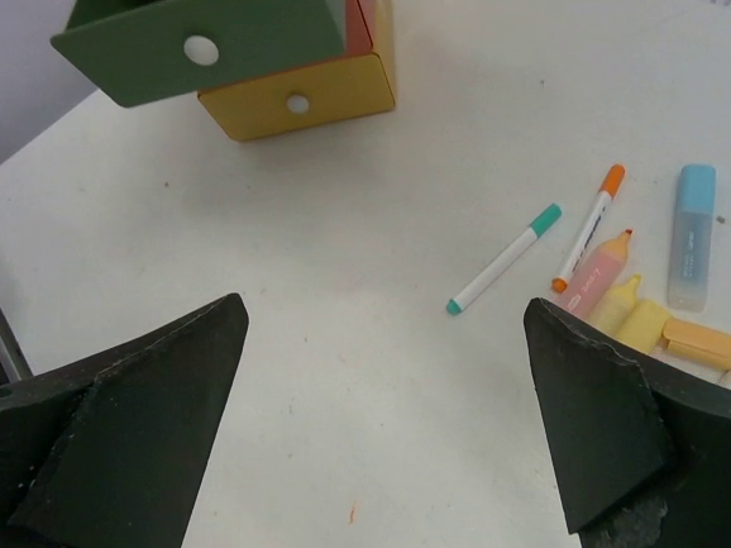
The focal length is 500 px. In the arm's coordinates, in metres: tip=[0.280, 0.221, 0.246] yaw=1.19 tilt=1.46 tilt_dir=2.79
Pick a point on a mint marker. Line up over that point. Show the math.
Mint marker: pixel (552, 214)
Going straight down, the gripper lands at: (473, 454)
Offset right in the image ≈ 0.078 m
Offset up in the image ≈ 0.177 m
Image right, in the arm's axes = (cos(yaw), sin(yaw)) = (cos(1.19), sin(1.19)) = (0.372, 0.928)
Image up, in the arm's axes = (-sin(yaw), cos(yaw)) = (-0.928, 0.372)
Move = offset right · image right + offset up · image up = 0.078 · (0.372, 0.928) + 0.177 · (-0.928, 0.372) = (-0.135, 0.138) m
New position = tip + move = (0.280, 0.221) + (-0.135, 0.138) = (0.145, 0.359) m
Length of the move = √((-0.135)² + 0.138²) = 0.193 m
Lined up already (within 0.02 m)? 0.193 ≥ 0.02, so no
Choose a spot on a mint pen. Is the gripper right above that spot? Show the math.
Mint pen: pixel (689, 258)
Going straight down, the gripper lands at: (473, 454)
Offset right in the image ≈ 0.164 m
Offset up in the image ≈ 0.120 m
Image right, in the arm's axes = (cos(yaw), sin(yaw)) = (cos(1.19), sin(1.19)) = (0.372, 0.928)
Image up, in the arm's axes = (-sin(yaw), cos(yaw)) = (-0.928, 0.372)
Move = offset right · image right + offset up · image up = 0.164 · (0.372, 0.928) + 0.120 · (-0.928, 0.372) = (-0.050, 0.197) m
New position = tip + move = (0.280, 0.221) + (-0.050, 0.197) = (0.230, 0.418) m
Length of the move = √((-0.050)² + 0.197²) = 0.203 m
Lined up (within 0.02 m)? 0.203 ≥ 0.02, so no
